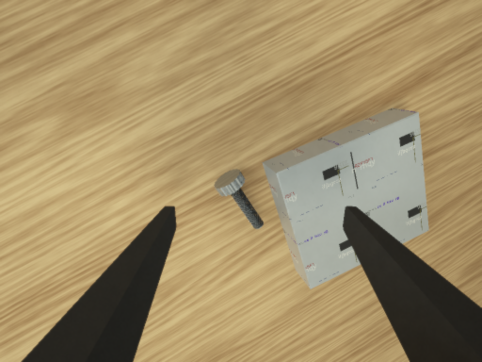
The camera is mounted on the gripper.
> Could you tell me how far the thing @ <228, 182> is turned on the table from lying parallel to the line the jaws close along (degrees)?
58 deg
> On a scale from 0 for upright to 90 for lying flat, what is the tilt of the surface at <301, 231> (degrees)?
90 deg
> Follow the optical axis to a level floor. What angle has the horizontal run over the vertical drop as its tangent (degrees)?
25 deg
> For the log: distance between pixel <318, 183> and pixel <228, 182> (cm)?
5.7 centimeters
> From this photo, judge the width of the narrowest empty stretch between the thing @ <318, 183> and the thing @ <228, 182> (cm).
1.4 centimeters
